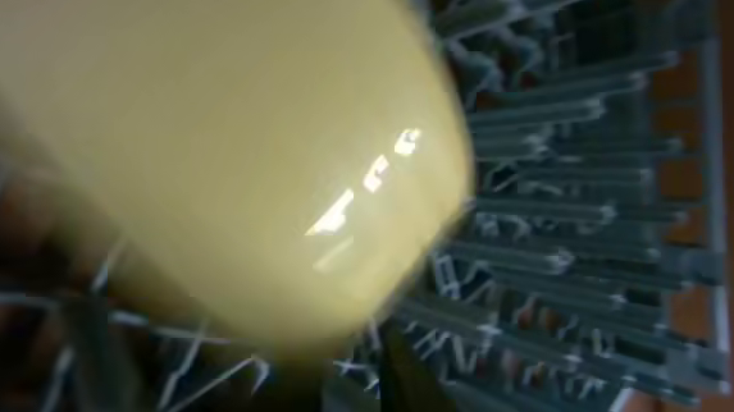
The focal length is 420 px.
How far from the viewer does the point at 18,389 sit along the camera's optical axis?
12.6cm

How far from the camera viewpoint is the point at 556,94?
0.732 ft

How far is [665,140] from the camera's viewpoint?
27.8 centimetres

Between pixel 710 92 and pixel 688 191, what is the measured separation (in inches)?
2.96

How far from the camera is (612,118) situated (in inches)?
12.41

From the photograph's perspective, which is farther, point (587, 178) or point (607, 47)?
point (607, 47)

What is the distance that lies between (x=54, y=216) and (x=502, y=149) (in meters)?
0.17

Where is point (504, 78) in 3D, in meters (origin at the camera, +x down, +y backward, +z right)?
(-0.085, -0.277, 0.090)

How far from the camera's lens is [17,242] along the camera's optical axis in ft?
0.41

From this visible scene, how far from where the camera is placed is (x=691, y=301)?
1.179 ft

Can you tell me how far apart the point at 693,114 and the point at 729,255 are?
12.1cm

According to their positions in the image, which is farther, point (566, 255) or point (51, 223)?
point (566, 255)

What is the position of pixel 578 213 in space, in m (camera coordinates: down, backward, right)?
(0.004, -0.219, 0.109)

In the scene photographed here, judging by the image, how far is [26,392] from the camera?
127 millimetres

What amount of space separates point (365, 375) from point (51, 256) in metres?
0.15

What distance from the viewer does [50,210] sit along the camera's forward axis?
0.429 feet

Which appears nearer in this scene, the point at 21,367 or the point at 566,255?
the point at 21,367

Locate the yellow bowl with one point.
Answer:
[201, 137]
